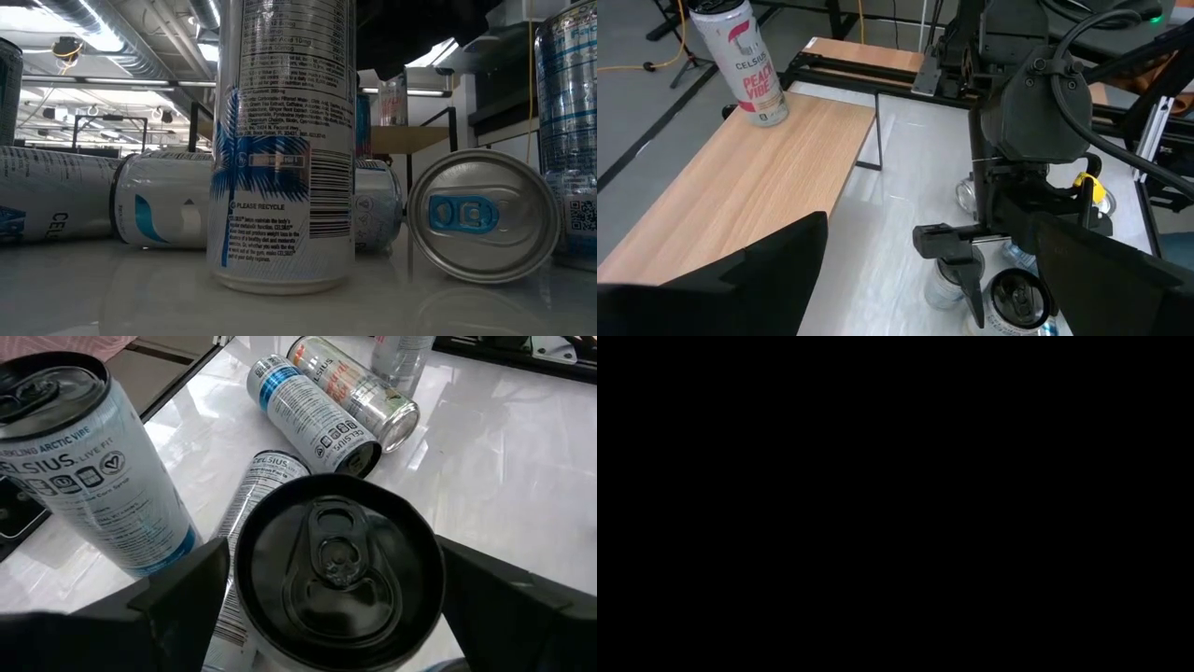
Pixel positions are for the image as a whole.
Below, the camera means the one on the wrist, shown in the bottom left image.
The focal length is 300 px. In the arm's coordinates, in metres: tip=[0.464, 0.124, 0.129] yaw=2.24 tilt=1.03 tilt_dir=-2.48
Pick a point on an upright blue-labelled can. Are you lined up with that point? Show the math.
Upright blue-labelled can: pixel (88, 475)
Spot straight below the gripper: (326, 553)
Offset right in the image: about -0.095 m
Offset up in the image: about 0.030 m
Image right, in the arm's axes = (cos(yaw), sin(yaw)) = (cos(2.24), sin(2.24)) = (-0.620, 0.784)
Image up, in the arm's axes = (-sin(yaw), cos(yaw)) = (-0.784, -0.620)
Move = offset right * image right + offset up * image up = -0.095 * (-0.620, 0.784) + 0.030 * (-0.784, -0.620) = (0.035, -0.093) m
Target = tip + move = (0.464, 0.124) + (0.035, -0.093) = (0.499, 0.031) m
Length of the move = sqrt(0.035^2 + (-0.093)^2) = 0.099 m
Lined up (within 0.02 m)? 0.099 >= 0.02, so no
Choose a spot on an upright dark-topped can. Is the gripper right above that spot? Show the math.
Upright dark-topped can: pixel (337, 565)
Spot straight below the gripper: (326, 553)
Offset right in the image: about -0.001 m
Offset up in the image: about -0.017 m
Image right, in the arm's axes = (cos(yaw), sin(yaw)) = (cos(2.24), sin(2.24)) = (-0.620, 0.784)
Image up, in the arm's axes = (-sin(yaw), cos(yaw)) = (-0.784, -0.620)
Move = offset right * image right + offset up * image up = -0.001 * (-0.620, 0.784) + (-0.017) * (-0.784, -0.620) = (0.014, 0.010) m
Target = tip + move = (0.464, 0.124) + (0.014, 0.010) = (0.478, 0.134) m
Length of the move = sqrt(0.014^2 + 0.010^2) = 0.017 m
Lined up (within 0.02 m)? 0.017 < 0.02, so yes
